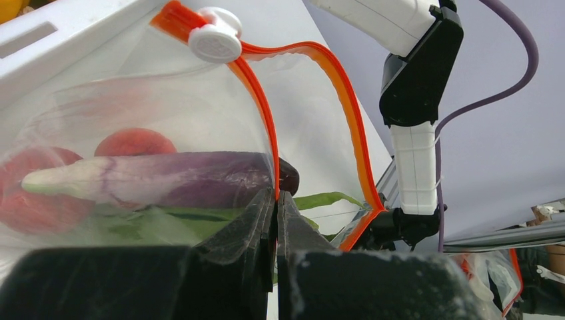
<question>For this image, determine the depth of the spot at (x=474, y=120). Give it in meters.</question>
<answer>Looks like 0.700 meters.</answer>
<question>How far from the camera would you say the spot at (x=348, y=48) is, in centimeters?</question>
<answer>Its depth is about 75.5 centimeters.</answer>
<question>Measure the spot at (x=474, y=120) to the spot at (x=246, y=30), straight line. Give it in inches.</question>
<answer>That's roughly 22.7 inches.</answer>
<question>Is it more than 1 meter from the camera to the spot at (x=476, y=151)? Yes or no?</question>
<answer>no</answer>
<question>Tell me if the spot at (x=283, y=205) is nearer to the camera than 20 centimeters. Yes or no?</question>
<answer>yes</answer>
